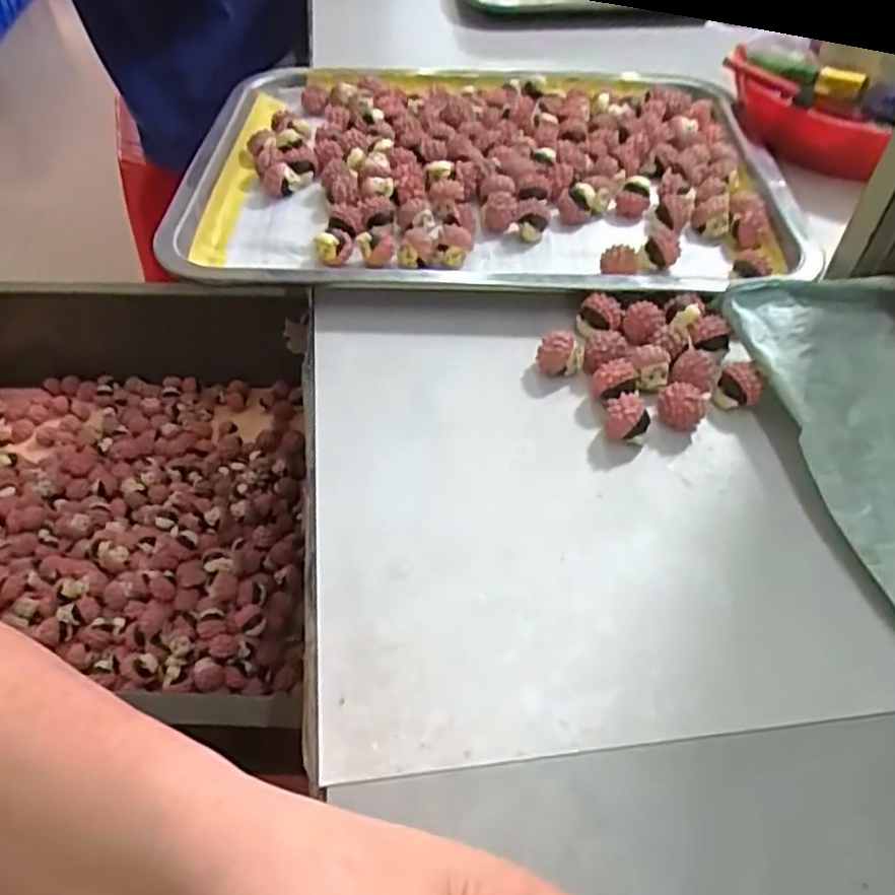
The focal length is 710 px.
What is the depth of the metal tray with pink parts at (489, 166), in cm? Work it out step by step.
Endpoints: (155, 241), (824, 254)
Physical size: about 42.2 cm
Apparent size = sqrt((824 - 155)^2 + (254 - 241)^2) = 669 px
Distance = focal length * physical size / apparent size = 710 * 42.2 / 669 = 44.8 cm
